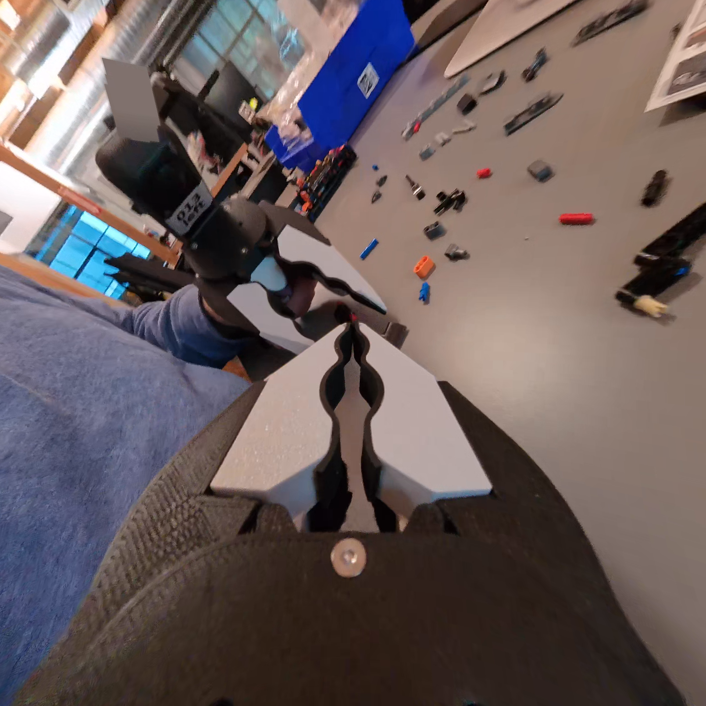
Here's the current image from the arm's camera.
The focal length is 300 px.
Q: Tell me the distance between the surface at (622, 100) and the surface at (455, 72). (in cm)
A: 26.0 cm
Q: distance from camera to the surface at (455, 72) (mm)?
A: 354 mm
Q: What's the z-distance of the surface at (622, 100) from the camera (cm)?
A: 17.6 cm
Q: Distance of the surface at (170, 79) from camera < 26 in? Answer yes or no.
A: No
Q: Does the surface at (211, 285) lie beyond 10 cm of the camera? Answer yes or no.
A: Yes
